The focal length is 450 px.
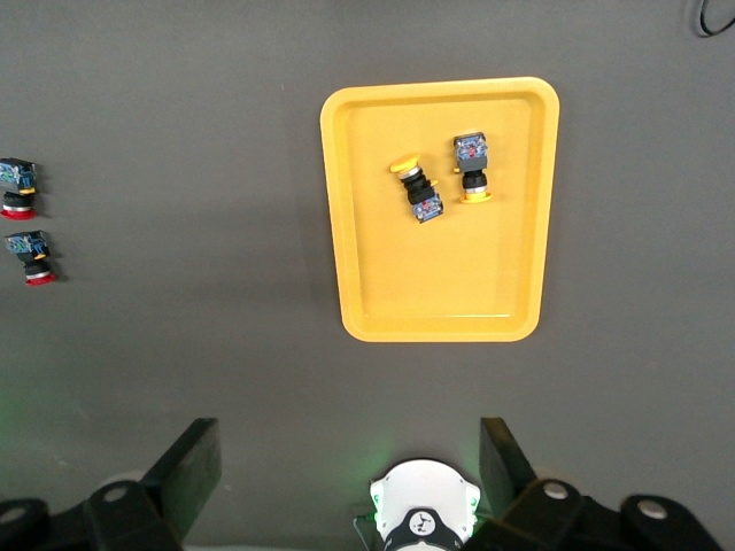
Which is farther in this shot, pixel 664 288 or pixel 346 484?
pixel 346 484

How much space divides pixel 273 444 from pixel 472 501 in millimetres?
352

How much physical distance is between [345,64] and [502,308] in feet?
1.231

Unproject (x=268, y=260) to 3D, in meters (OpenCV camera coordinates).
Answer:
(-0.145, -0.024, 0.630)

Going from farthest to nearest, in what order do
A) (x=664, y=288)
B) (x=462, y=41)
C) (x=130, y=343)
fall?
(x=130, y=343), (x=664, y=288), (x=462, y=41)

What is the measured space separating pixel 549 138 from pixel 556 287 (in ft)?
0.676

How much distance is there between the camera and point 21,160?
60.5cm

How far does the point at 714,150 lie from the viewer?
508 mm

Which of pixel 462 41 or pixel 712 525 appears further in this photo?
pixel 712 525

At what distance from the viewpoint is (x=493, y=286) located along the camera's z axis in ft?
1.995

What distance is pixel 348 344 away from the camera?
675mm

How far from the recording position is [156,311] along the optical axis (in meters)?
0.688

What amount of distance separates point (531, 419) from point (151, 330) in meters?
0.619

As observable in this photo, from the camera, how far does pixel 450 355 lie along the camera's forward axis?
66.4cm

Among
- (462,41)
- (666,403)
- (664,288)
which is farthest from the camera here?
(666,403)

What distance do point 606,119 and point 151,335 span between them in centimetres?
71.1

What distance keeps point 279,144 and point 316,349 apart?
0.308 metres

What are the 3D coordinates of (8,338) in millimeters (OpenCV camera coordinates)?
(-612, 103, 743)

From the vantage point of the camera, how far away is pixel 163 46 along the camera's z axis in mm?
524

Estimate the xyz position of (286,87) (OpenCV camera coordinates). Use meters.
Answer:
(-0.101, -0.227, 0.529)

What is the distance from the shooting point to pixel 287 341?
0.685 meters

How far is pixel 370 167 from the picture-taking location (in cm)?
55.6

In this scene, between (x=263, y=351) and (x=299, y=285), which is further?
(x=263, y=351)
